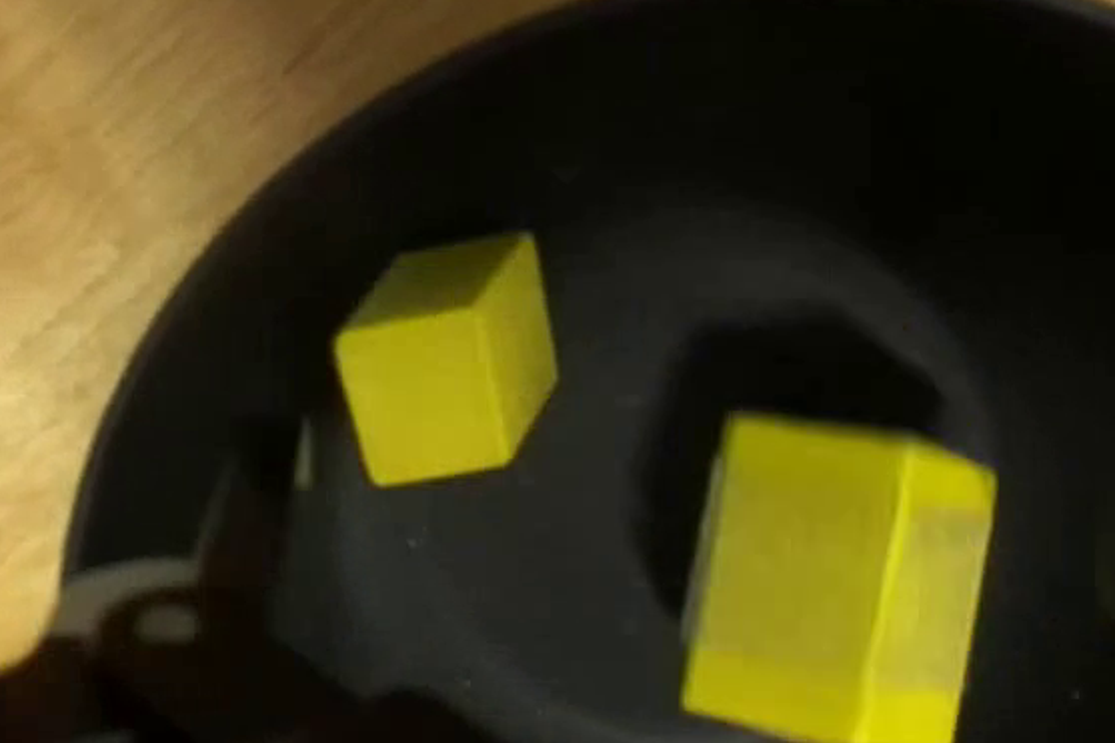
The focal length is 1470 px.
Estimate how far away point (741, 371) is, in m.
0.224
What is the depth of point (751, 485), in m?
0.201
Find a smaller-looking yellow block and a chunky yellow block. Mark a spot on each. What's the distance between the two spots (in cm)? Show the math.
Smaller-looking yellow block: at (447, 361), depth ~ 18.8 cm
Chunky yellow block: at (833, 591), depth ~ 19.5 cm
Gap across the image ~ 6.0 cm
Depth gap = 19.5 - 18.8 = 0.7 cm
Straight-line distance = sqrt(gap across the image**2 + depth gap**2) = sqrt(6.0**2 + 0.7**2) = 6.0 cm
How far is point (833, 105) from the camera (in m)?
0.187
